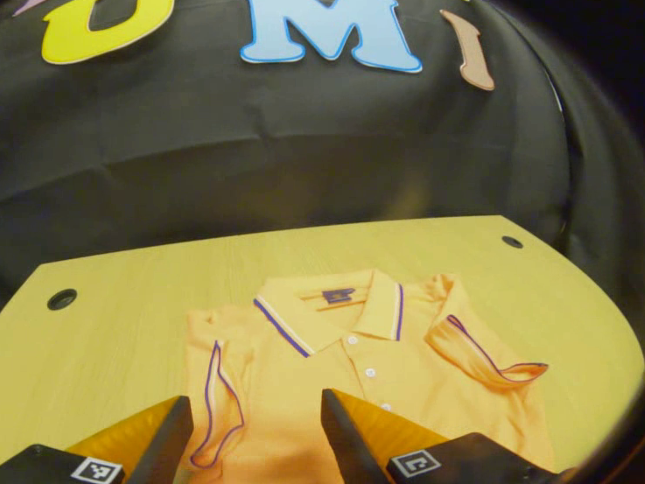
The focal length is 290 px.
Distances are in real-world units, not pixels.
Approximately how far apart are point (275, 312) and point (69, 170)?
0.515 m

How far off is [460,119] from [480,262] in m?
0.404

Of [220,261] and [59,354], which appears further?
[220,261]

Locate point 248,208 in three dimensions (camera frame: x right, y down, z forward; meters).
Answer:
(-0.144, -0.077, 0.536)

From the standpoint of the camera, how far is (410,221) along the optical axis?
1.988 ft

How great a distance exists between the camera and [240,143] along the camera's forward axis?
481mm

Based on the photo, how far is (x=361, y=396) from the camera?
0.214 m

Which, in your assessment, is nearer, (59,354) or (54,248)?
(59,354)

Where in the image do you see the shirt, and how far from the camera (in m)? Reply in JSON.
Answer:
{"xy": [356, 373], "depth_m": 0.238}

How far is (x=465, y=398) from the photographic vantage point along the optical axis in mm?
207

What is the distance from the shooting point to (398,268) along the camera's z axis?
0.426m

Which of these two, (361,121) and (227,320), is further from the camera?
(361,121)

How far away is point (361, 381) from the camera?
229mm

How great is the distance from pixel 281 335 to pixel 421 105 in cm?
60.5

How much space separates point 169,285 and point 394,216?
0.497m

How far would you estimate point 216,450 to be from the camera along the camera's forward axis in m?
0.140

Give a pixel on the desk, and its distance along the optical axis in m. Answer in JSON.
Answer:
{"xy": [112, 336], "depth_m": 0.245}

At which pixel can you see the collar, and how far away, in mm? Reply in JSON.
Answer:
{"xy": [331, 307], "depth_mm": 320}

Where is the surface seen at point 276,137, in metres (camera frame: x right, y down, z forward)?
(-0.077, -0.227, 0.497)

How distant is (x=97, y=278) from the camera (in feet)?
1.137
